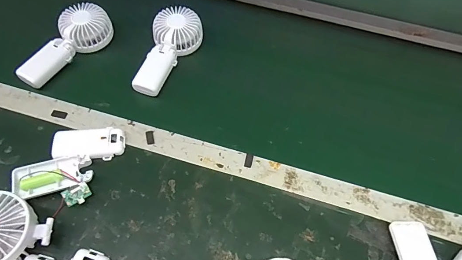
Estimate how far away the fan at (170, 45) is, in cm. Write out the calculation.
Edge pixels: (186, 6), (153, 96)
Actual size ≈ 16.2 cm
Size in the image = √((186 − 153)² + (96 − 6)²) = 96 px
Focal length ≈ 320 px
Depth = focal length × actual size / size in the image = 320 × 16.2 / 96 = 54.0 cm
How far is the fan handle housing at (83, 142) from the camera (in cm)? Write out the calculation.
Edge pixels: (51, 145), (125, 144)
Actual size ≈ 10.3 cm
Size in the image = √((125 − 51)² + (145 − 144)²) = 74 px
Depth = focal length × actual size / size in the image = 320 × 10.3 / 74 = 44.5 cm
